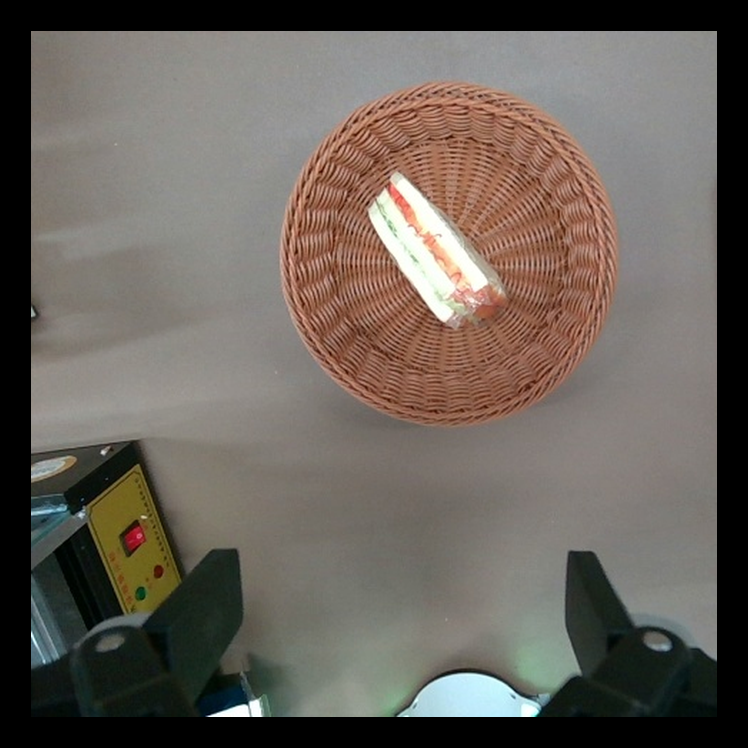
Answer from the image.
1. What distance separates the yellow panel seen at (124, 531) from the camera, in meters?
The yellow panel seen at (124, 531) has a depth from the camera of 0.561 m.
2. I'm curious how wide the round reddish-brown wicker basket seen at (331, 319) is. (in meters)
The estimated width of the round reddish-brown wicker basket seen at (331, 319) is 0.290 m.
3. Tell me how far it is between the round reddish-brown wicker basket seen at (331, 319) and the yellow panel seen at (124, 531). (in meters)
The actual distance between the round reddish-brown wicker basket seen at (331, 319) and the yellow panel seen at (124, 531) is close to 0.308 m.
